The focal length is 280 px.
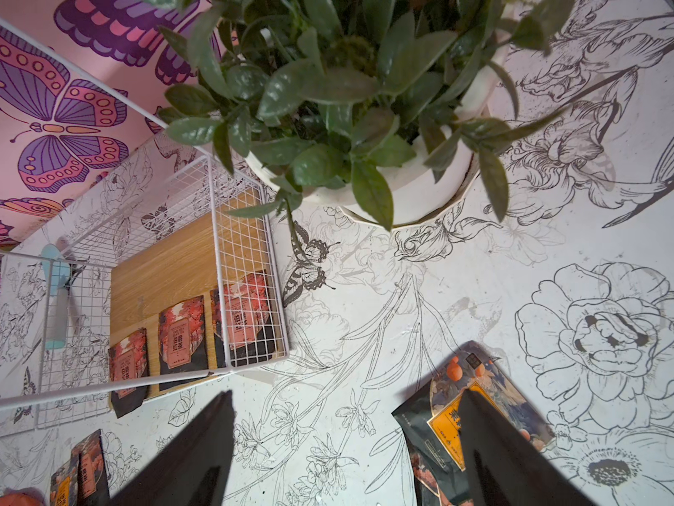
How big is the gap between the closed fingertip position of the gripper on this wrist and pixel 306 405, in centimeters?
21.8

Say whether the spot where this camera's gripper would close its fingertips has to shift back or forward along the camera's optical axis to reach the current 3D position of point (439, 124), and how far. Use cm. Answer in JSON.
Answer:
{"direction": "forward", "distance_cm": 1.7}

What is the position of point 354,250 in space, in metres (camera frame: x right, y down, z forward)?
(0.018, -0.002, 0.291)

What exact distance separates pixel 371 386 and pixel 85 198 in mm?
612

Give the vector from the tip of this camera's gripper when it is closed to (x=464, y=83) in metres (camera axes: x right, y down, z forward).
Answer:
(0.044, -0.109, 0.009)

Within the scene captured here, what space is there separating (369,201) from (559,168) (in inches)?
8.46

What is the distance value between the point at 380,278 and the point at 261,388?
174 mm

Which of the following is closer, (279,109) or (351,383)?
(279,109)

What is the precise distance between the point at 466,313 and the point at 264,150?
203 mm

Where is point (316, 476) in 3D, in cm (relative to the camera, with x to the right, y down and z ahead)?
(-2.0, 19.9, 27.5)

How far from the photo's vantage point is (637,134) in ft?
0.664

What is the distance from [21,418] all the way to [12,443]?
1.71 inches

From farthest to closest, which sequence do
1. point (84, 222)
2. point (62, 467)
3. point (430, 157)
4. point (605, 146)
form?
point (84, 222), point (62, 467), point (605, 146), point (430, 157)

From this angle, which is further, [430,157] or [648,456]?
[648,456]

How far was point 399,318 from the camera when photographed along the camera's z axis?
262 millimetres

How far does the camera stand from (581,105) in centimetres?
22.0

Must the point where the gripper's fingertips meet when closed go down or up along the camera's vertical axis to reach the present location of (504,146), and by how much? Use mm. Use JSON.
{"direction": "up", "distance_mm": 86}

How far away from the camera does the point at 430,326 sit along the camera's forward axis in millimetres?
249

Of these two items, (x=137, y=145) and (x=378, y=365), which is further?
(x=137, y=145)

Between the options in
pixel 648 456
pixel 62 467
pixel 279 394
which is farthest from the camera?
pixel 62 467

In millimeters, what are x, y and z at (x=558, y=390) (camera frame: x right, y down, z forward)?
(162, 94, 204)

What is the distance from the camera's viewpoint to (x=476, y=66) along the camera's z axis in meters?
0.103

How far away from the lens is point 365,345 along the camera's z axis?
0.272 m

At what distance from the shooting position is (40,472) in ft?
1.558

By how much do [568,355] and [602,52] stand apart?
0.736ft

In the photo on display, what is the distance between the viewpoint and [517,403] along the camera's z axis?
0.210m

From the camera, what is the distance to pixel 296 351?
30.3 cm
